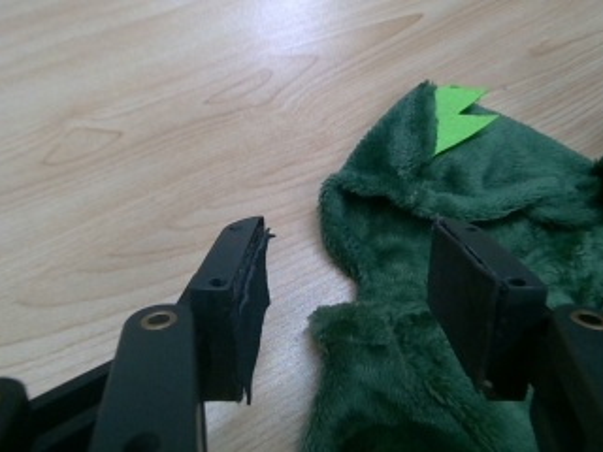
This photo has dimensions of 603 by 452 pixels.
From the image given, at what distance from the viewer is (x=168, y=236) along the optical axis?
15.2cm

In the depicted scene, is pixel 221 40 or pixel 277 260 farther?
pixel 221 40

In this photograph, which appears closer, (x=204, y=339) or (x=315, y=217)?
(x=204, y=339)

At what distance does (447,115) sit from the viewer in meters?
0.16

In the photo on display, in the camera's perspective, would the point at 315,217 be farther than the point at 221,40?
No

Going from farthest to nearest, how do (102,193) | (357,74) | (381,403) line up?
1. (357,74)
2. (102,193)
3. (381,403)

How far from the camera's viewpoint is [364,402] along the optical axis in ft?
0.38

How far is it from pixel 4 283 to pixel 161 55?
0.12 m

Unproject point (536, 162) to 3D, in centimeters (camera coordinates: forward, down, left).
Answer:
(16.4, -2.6, -9.6)

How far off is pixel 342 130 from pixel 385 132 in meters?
0.02

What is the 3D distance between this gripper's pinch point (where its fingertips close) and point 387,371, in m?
0.04

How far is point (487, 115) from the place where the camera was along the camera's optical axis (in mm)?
159

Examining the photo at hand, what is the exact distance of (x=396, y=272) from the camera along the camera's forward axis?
141 mm

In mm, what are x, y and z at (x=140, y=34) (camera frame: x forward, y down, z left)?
(199, -93, 78)

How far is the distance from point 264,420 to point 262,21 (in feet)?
0.61

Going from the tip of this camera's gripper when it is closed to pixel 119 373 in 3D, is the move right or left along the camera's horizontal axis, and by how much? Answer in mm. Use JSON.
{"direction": "left", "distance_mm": 37}

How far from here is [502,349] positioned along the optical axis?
70 millimetres

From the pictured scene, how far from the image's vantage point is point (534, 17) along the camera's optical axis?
23.3 centimetres

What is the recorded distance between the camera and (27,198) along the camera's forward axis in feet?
0.51

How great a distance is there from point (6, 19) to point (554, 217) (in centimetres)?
25.9

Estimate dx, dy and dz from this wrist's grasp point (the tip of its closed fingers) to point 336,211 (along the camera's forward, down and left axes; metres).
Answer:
(0.038, -0.013, -0.002)

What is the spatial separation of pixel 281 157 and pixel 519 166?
96 mm

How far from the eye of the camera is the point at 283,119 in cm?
18.2

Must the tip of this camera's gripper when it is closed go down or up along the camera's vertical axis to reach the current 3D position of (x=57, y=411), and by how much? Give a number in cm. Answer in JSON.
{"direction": "down", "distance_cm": 2.0}

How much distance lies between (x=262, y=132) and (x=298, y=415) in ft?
0.37

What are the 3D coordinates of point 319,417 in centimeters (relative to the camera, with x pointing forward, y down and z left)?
(11.9, 5.6, -0.5)

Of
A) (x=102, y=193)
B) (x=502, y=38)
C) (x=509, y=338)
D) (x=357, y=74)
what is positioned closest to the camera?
(x=509, y=338)
